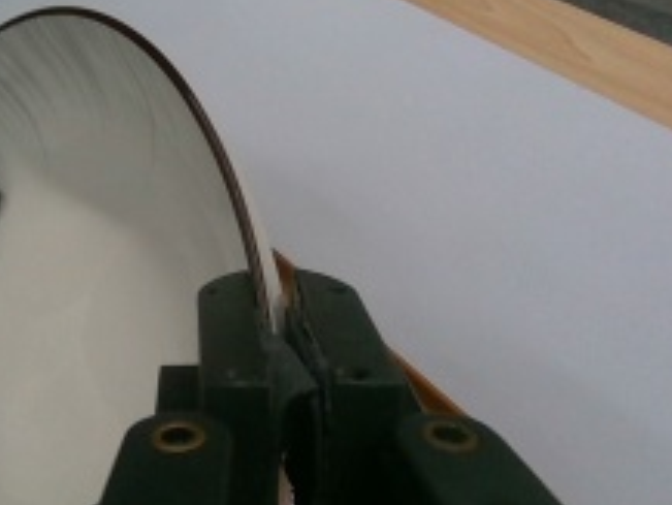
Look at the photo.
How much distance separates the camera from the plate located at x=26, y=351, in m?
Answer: The plate located at x=26, y=351 sits about 0.180 meters away.
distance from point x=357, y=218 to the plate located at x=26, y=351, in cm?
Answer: The distance is about 21.9 centimeters.
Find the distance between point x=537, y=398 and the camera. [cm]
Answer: 30.5 centimeters from the camera.
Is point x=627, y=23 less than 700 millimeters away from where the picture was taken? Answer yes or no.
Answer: no
